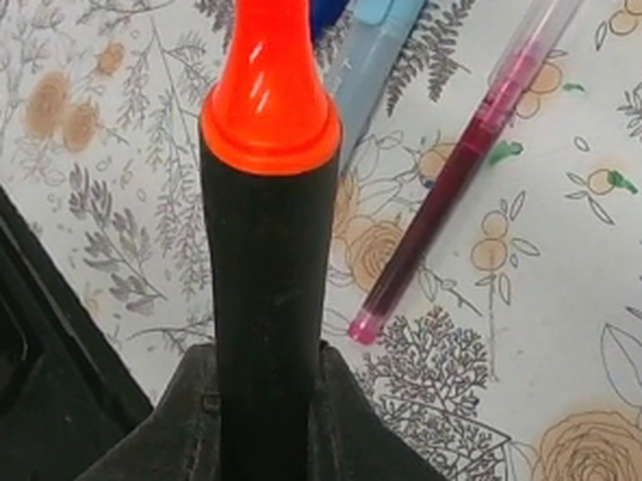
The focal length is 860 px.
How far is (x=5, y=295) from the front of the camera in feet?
1.49

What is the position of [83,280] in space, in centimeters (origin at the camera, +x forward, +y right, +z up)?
(41.5, -11.7, -2.0)

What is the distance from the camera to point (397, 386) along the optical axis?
291 mm

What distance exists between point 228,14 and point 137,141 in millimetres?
76

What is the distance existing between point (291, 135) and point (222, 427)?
40 millimetres

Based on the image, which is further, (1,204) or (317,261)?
(1,204)

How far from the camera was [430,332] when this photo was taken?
0.29 metres

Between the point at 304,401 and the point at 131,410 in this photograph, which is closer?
the point at 304,401

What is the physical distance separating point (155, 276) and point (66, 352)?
0.237 feet

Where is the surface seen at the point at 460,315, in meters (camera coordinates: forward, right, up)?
(0.283, 0.046, -0.025)

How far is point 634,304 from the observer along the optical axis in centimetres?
24.9

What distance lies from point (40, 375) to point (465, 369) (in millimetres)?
240

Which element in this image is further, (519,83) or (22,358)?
(22,358)

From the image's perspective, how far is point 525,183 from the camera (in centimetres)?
28.0

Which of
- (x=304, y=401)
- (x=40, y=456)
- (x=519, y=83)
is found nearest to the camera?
(x=304, y=401)

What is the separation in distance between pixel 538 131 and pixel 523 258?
0.04 m

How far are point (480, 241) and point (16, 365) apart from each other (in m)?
0.26

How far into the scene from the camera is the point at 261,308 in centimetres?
10.3

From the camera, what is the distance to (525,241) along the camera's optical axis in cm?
27.5

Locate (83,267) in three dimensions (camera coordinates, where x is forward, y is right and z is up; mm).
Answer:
(418, -118, -14)

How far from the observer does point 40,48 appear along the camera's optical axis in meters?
0.49

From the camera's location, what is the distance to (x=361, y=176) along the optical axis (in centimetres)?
32.2

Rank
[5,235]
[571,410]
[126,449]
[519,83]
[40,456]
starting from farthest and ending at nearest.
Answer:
[5,235]
[40,456]
[519,83]
[571,410]
[126,449]
